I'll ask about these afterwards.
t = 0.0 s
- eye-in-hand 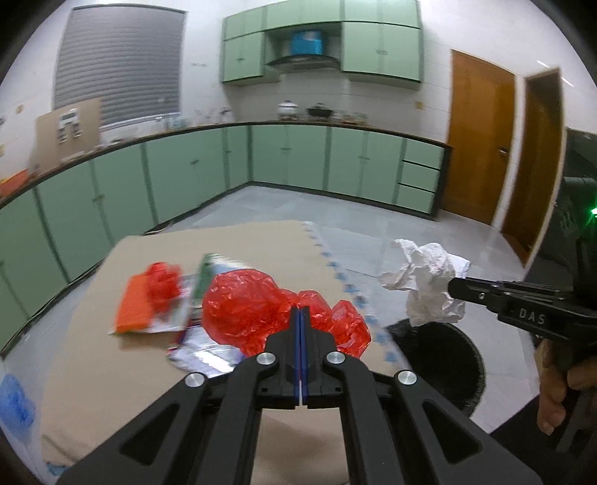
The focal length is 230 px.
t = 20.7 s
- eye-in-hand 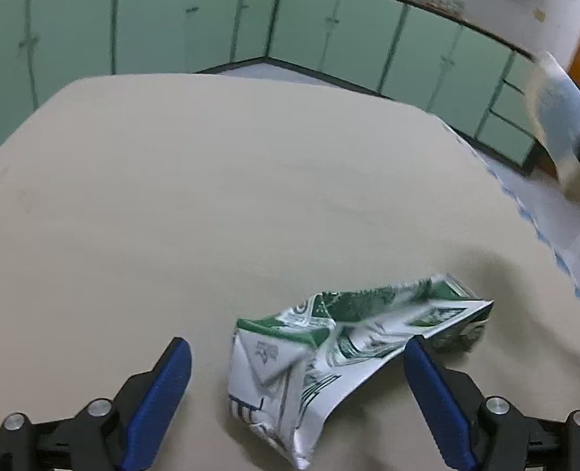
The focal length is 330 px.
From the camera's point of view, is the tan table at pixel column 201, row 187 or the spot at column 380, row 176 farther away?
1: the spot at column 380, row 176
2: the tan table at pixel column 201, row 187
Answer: 1
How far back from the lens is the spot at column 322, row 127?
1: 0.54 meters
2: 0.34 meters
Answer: 2
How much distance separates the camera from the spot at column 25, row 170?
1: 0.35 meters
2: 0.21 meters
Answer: 2
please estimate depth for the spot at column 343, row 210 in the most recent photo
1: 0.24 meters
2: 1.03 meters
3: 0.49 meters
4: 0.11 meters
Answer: 1
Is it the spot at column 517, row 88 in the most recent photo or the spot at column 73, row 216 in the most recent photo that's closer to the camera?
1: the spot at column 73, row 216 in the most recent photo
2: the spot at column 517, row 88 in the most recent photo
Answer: 1
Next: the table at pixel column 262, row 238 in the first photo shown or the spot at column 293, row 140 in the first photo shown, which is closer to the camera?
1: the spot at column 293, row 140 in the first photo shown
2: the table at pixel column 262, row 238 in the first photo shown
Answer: 2
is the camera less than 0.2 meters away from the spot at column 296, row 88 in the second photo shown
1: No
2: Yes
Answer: 1
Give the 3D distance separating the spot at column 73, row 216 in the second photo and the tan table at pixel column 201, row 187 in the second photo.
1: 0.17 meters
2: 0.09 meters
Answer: 2
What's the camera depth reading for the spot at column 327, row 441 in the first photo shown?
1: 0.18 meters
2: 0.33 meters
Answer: 1
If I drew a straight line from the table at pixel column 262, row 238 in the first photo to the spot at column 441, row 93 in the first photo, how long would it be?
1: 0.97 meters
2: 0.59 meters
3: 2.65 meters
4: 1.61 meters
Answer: 3
